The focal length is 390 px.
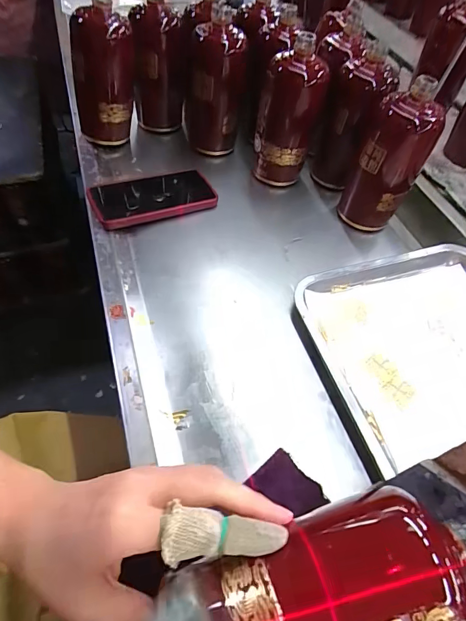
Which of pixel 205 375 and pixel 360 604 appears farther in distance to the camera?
pixel 205 375

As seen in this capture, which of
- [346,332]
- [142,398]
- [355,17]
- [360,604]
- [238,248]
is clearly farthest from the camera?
[355,17]

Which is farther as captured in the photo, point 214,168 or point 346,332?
point 214,168

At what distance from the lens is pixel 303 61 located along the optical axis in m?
0.498

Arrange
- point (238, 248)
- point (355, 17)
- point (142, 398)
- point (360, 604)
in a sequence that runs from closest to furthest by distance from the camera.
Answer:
point (360, 604) < point (142, 398) < point (238, 248) < point (355, 17)

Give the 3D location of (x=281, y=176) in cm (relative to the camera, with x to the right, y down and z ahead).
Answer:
(7.5, -20.6, 60.1)

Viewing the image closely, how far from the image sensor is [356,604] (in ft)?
0.625

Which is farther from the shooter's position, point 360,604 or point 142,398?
point 142,398

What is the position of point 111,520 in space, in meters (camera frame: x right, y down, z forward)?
(-0.066, 0.114, 0.211)

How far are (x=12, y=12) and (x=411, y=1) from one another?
113.3 centimetres

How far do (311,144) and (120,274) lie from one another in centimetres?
38.1

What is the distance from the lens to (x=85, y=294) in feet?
3.661

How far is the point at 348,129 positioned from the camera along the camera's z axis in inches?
22.31

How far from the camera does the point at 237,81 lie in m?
0.676

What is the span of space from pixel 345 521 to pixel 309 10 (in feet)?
3.943

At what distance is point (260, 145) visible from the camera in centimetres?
58.0

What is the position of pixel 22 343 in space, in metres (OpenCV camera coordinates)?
(-0.630, 0.099, 1.164)

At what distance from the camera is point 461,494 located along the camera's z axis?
242 millimetres

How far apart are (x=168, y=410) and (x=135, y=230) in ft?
0.848

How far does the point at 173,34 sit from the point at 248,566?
0.701 m

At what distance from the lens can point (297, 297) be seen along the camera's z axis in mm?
454

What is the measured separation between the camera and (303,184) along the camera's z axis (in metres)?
0.628

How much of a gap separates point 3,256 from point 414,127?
0.984 metres
